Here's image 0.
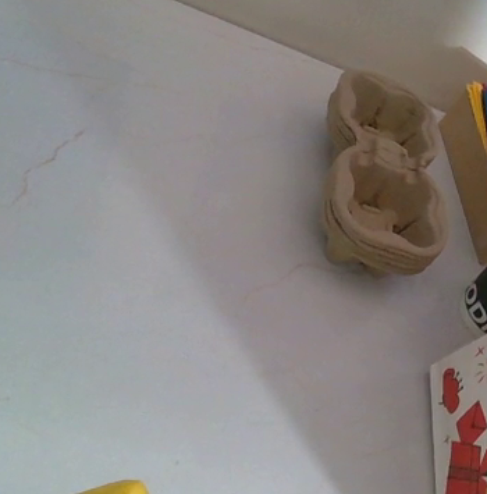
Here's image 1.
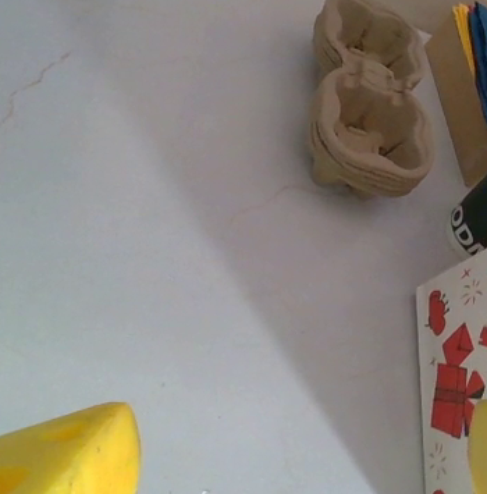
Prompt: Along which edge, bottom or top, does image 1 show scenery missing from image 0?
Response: bottom

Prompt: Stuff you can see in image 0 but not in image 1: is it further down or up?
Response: up

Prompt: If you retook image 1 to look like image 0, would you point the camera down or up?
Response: up

